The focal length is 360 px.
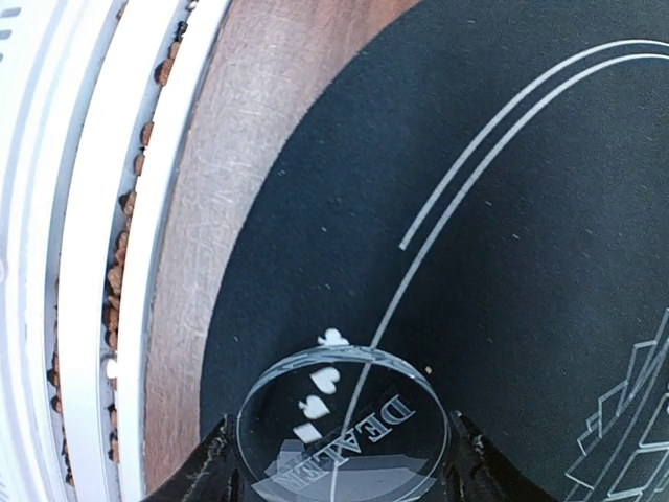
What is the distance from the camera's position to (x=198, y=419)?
4.37 inches

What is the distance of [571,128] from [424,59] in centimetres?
5.8

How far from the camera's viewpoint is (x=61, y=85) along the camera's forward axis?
0.305ft

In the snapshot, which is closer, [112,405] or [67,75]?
[67,75]

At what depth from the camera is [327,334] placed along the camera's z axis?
0.107m

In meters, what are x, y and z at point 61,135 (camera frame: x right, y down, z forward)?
(-0.100, -0.041, 0.096)

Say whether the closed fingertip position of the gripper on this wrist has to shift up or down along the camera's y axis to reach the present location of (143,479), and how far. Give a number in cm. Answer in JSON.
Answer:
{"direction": "down", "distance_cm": 4.5}

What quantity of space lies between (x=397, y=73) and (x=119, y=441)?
0.564 ft

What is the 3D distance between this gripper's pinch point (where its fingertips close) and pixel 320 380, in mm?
19

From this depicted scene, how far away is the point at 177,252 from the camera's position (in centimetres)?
10.4

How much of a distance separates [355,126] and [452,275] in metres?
0.054

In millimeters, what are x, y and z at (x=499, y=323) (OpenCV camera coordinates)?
(54, 25, 109)

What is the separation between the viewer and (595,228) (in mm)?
107

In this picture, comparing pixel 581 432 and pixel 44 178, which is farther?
pixel 581 432

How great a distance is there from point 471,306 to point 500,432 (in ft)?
0.185

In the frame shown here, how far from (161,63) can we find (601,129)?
0.159 m

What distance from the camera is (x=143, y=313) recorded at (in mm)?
105

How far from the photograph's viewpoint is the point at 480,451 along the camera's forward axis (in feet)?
0.227

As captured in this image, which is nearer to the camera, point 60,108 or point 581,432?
point 60,108

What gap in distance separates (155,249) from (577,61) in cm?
16.4

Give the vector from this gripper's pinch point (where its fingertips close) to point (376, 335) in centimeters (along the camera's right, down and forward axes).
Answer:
(1.0, -2.8, 1.6)

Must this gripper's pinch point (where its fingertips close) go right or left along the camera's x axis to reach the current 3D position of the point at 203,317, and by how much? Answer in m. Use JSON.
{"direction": "left", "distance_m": 0.045}

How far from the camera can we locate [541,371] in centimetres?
11.3

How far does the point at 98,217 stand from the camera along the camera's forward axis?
3.95 inches

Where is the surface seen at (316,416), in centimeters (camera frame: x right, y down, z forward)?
(-0.7, 5.0, 9.8)
